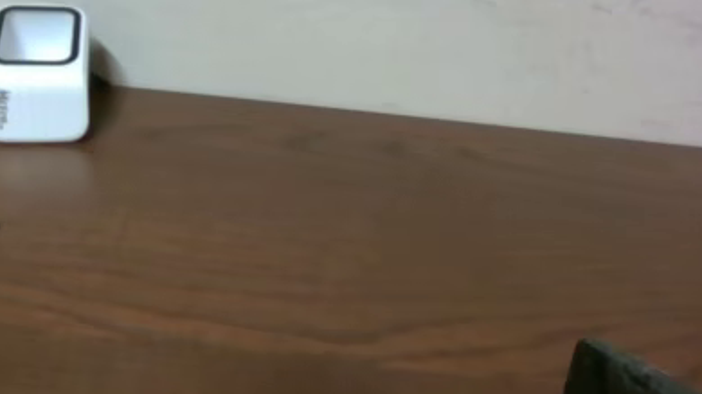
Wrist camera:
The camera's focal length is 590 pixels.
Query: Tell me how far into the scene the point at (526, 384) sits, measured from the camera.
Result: approximately 13.2 inches
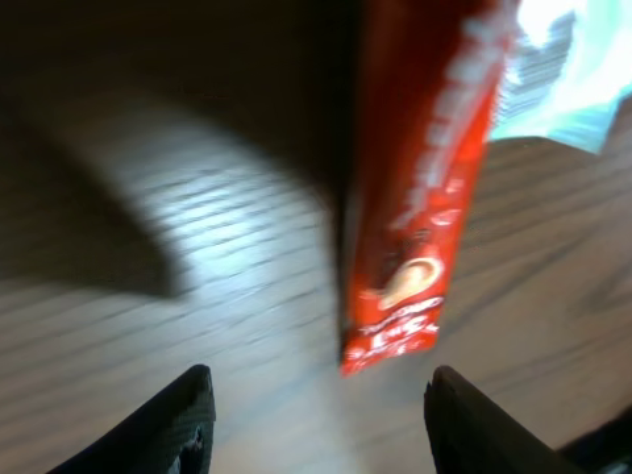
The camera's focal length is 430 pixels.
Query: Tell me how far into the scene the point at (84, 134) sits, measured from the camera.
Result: approximately 3.2 inches
